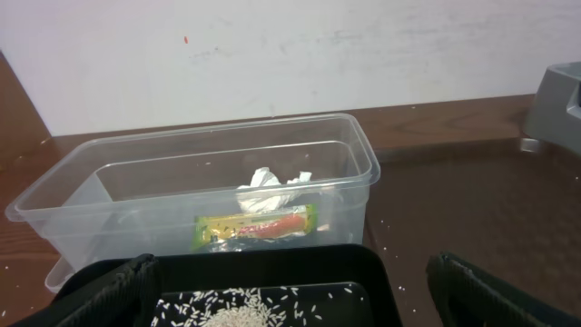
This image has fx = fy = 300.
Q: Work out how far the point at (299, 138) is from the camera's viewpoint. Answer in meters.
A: 0.349
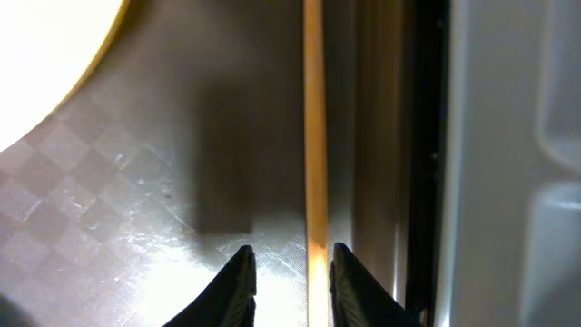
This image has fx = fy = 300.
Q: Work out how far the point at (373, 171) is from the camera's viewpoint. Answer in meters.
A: 0.108
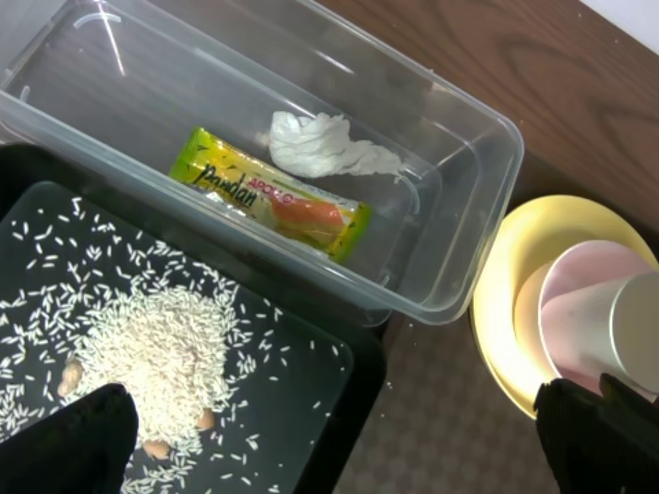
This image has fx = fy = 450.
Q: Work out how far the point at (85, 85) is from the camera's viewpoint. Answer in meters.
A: 0.310
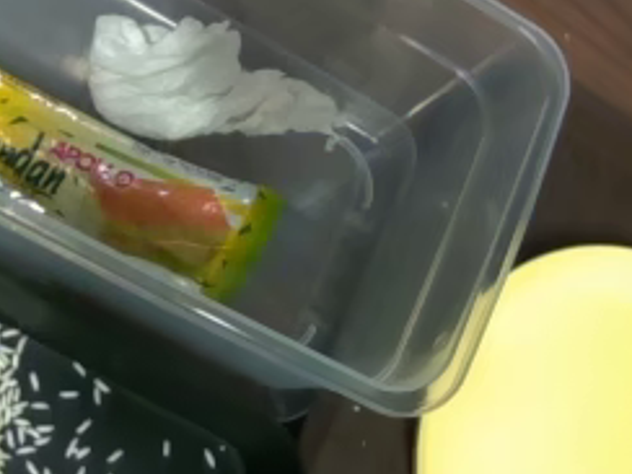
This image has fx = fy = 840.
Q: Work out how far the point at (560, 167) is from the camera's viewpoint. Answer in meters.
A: 0.394
